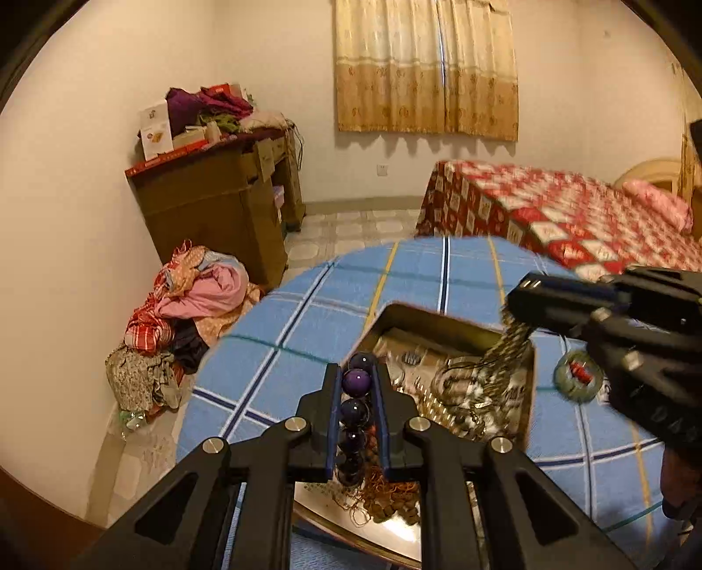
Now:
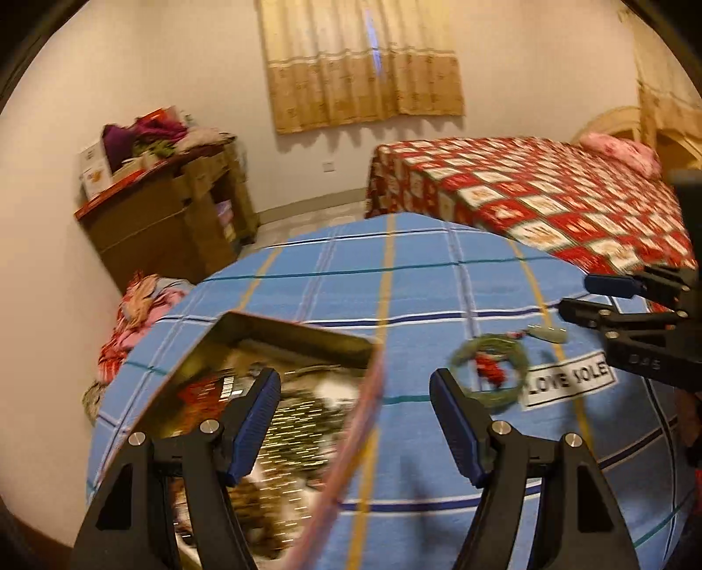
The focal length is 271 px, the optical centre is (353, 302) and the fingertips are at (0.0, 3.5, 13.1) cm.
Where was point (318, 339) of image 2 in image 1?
[472, 336]
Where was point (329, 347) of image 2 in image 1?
[478, 344]
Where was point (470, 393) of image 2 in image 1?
[571, 388]
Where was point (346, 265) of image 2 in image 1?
[466, 277]
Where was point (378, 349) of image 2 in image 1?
[534, 349]
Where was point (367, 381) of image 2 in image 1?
[532, 373]
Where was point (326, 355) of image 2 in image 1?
[471, 350]
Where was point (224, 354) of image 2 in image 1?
[376, 340]
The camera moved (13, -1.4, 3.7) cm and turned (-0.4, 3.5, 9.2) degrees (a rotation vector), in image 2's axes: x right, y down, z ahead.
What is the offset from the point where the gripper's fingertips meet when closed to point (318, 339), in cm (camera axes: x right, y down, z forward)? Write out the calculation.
Same point in image 1: (472, 336)
Lens distortion: too large to triangulate
Depth ≈ 19.2 cm
Right of the camera = (x - centre x) · depth / focal length = (318 - 353) · 19.2 / 271 = -2.5 cm
Down from the camera = (y - centre y) · depth / focal length = (339 - 302) · 19.2 / 271 = 2.6 cm
Offset = (right, down, depth) - fingertips = (-2.5, 2.6, 19.2) - (0.0, 3.5, 13.1) = (-2.5, -0.9, 6.1) cm
Between the fingers? no
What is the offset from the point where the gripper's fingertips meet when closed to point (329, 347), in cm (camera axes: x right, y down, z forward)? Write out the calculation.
Same point in image 1: (478, 344)
Lens distortion: too large to triangulate
Depth ≈ 19.5 cm
Right of the camera = (x - centre x) · depth / focal length = (329 - 353) · 19.5 / 271 = -1.7 cm
Down from the camera = (y - centre y) · depth / focal length = (347 - 302) · 19.5 / 271 = 3.2 cm
Offset = (right, down, depth) - fingertips = (-1.7, 3.2, 19.5) - (0.0, 3.5, 13.1) = (-1.7, -0.3, 6.4) cm
Between the fingers? no
